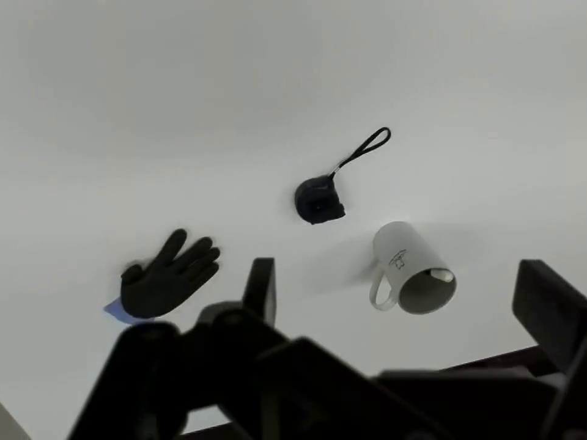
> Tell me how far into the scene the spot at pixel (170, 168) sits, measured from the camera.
I'd estimate 57.4 cm.
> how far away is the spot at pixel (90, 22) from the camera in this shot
47.4 cm, roughly.
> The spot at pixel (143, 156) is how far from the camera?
56.0 cm.
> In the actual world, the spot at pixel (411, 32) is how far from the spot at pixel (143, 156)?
I'd say 35.9 cm.
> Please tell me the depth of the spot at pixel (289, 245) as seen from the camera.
Estimated at 67.4 cm.
